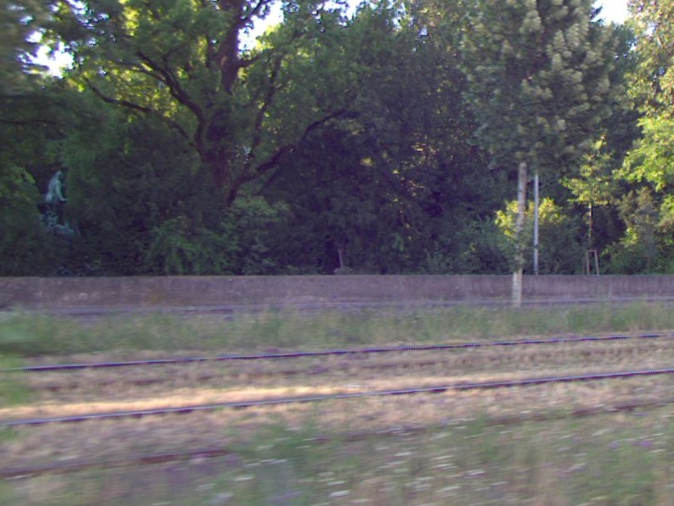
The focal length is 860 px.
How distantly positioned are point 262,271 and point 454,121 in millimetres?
8442

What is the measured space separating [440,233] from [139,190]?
10.2 metres

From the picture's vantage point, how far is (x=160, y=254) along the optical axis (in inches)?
1008

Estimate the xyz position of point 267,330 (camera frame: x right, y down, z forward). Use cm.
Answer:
(-91, 102, 1193)

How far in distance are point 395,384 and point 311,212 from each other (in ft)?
68.9

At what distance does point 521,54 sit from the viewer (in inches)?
622

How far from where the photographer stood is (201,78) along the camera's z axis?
26.5 metres

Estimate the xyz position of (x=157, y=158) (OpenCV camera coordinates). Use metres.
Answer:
(-5.07, -2.61, 25.38)

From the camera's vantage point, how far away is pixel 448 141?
28371 mm

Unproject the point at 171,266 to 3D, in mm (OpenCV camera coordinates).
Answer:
(-4735, 361, 25700)

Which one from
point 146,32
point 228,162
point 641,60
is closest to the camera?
point 146,32

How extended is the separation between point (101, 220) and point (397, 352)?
53.6 feet

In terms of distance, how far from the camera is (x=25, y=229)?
78.8ft

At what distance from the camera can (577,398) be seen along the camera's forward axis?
6.99m

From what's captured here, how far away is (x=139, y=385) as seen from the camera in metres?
7.95

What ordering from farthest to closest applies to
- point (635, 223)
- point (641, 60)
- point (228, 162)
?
point (641, 60) → point (635, 223) → point (228, 162)

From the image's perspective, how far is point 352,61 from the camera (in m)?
26.4

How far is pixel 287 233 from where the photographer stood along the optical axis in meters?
27.2

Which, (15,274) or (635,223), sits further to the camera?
(635,223)

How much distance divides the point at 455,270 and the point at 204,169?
8.63m

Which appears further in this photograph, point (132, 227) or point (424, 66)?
point (424, 66)

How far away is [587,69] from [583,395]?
10.1 metres

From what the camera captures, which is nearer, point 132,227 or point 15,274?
point 15,274
